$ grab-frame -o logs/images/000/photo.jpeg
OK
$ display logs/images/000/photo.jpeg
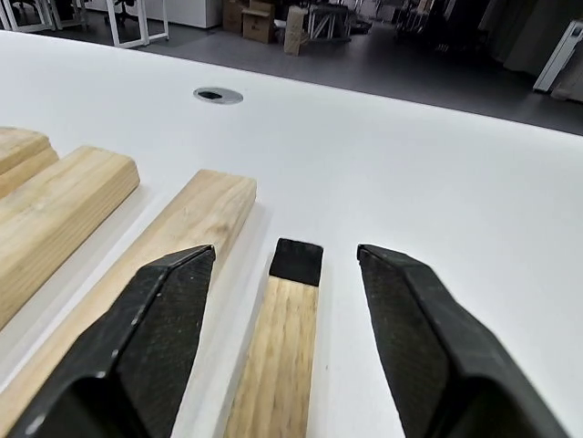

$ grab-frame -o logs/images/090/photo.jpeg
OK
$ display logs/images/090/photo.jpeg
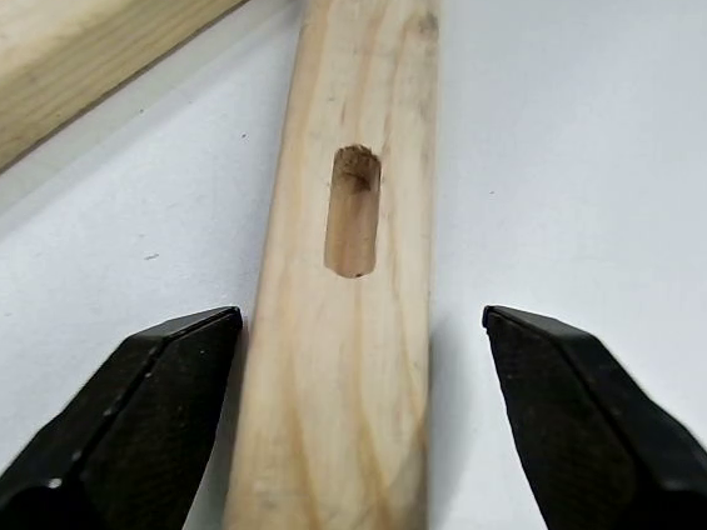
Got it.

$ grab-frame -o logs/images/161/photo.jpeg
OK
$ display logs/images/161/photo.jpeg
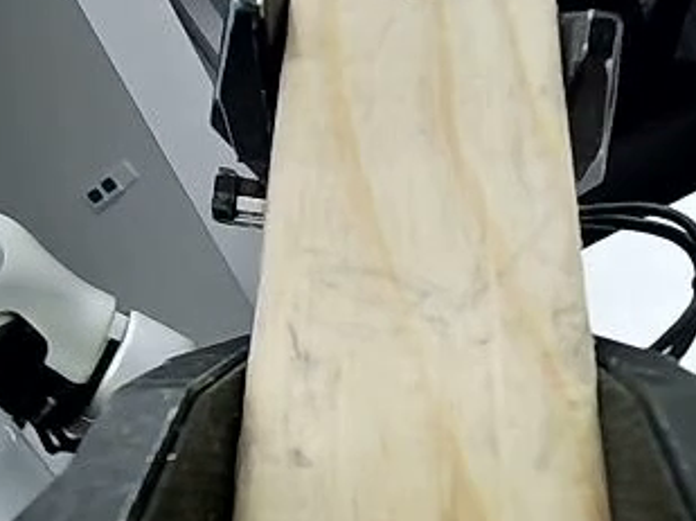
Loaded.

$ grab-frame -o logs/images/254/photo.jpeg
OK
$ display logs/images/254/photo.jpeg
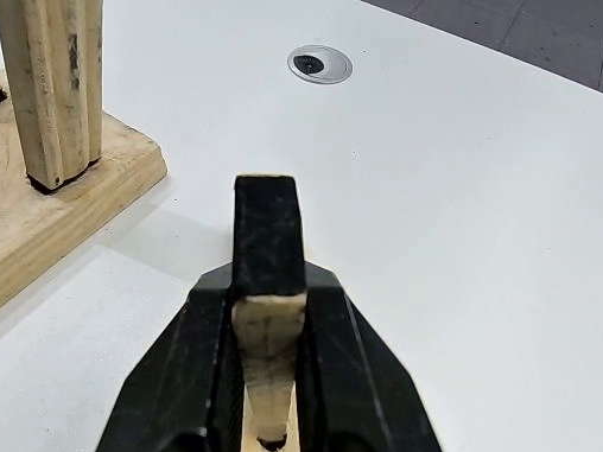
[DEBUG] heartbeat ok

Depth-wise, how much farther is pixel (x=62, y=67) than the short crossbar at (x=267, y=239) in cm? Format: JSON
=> {"estimate_cm": 6.9}
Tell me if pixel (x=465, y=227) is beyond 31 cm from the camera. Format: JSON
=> {"estimate": false}
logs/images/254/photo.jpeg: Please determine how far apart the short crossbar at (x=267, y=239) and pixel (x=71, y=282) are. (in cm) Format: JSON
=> {"estimate_cm": 15.9}
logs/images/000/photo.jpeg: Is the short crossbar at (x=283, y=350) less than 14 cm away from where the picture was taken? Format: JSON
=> {"estimate": true}
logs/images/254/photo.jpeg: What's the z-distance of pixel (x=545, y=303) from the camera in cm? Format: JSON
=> {"estimate_cm": 21.0}
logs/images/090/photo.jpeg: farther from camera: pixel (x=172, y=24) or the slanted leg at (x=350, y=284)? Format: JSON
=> {"estimate": "pixel (x=172, y=24)"}
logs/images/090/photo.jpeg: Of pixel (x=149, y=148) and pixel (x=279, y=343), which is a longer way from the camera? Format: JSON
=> {"estimate": "pixel (x=149, y=148)"}
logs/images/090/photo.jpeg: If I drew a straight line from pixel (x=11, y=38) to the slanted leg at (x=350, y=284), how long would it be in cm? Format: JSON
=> {"estimate_cm": 11.2}
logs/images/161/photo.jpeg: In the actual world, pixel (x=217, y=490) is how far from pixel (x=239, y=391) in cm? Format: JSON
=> {"estimate_cm": 1.3}
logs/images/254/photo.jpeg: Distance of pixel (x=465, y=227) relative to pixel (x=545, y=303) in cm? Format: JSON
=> {"estimate_cm": 5.9}
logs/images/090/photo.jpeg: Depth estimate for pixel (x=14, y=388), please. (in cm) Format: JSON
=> {"estimate_cm": 9.3}
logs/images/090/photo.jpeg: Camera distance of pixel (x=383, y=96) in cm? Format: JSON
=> {"estimate_cm": 10.1}
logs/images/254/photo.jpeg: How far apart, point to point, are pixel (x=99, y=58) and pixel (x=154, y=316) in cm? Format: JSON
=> {"estimate_cm": 12.1}
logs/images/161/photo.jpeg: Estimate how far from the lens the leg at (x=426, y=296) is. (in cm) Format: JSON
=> {"estimate_cm": 8.2}
